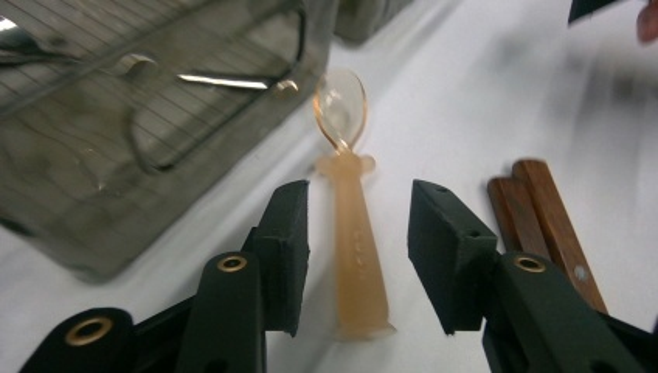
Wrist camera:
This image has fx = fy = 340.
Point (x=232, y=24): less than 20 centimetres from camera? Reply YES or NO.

YES

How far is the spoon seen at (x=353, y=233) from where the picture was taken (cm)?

It's 13.1 centimetres away.

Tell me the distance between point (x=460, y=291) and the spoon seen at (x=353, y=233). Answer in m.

0.061 metres

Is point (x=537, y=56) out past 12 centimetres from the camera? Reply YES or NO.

YES

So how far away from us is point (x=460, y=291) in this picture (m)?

Estimated at 0.073 metres.

